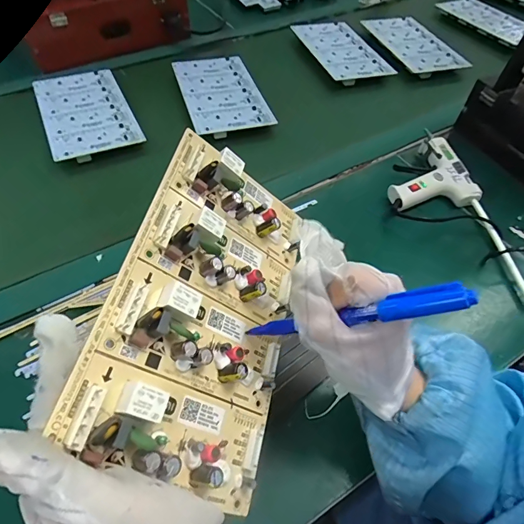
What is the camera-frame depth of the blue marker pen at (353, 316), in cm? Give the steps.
Opposite edges: (244, 332), (475, 292)
Actual size parallel to the image plane: about 13.2 cm
Size in the image = sqrt((475 - 244)^2 + (332 - 292)^2) = 234 px
Focal length: about 370 px
Depth = focal length * actual size / size in the image = 370 * 13.2 / 234 = 20.9 cm
